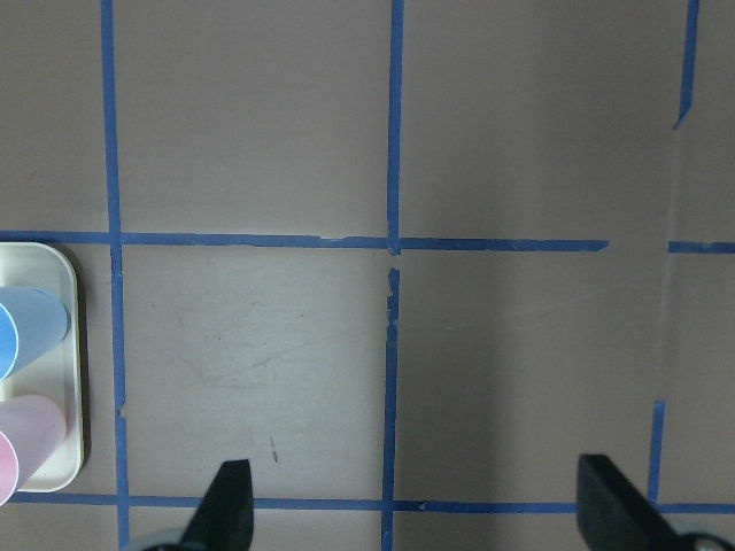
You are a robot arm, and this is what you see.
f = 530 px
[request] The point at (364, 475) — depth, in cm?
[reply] Roughly 48.5 centimeters from the viewpoint.
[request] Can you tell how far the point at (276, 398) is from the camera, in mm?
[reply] Somewhere near 477 millimeters.
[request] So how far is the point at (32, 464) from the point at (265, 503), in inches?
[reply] Approximately 7.6 inches.
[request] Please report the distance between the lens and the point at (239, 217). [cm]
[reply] I'd say 45.9 centimeters.
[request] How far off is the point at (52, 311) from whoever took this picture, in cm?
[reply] The point at (52, 311) sits about 44.0 centimeters away.
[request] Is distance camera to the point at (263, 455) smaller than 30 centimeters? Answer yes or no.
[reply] No.
